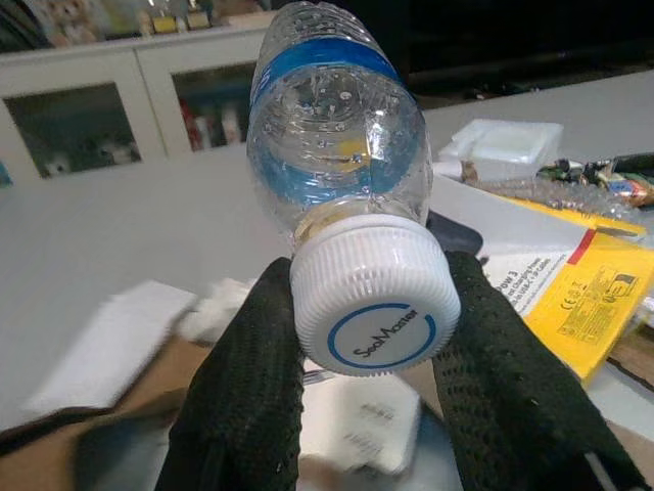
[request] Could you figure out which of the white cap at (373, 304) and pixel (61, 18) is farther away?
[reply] Looks like pixel (61, 18).
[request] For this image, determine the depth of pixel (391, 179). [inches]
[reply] 3.9 inches from the camera.
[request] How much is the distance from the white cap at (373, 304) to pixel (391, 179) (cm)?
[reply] Looks like 4.2 centimeters.
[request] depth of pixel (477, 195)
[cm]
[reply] Its depth is about 28.2 centimeters.
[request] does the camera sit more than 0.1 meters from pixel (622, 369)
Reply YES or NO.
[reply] YES
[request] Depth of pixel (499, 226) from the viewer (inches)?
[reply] I'd say 10.9 inches.
